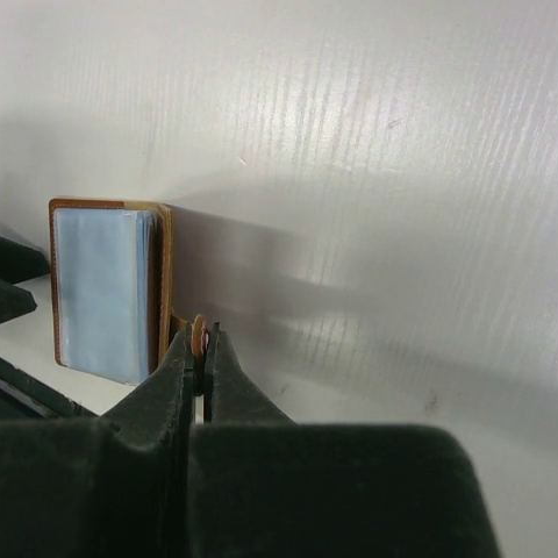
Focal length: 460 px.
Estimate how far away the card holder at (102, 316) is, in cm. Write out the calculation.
Real size: about 9.6 cm
Opposite edges: (108, 378), (111, 201)
Apparent size = sqrt((111 - 108)^2 + (378 - 201)^2) = 177 px
Depth = focal length * real size / apparent size = 460 * 9.6 / 177 = 24.9 cm
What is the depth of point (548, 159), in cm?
14.2
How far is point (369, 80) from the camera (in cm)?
16.8
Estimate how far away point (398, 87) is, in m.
0.163
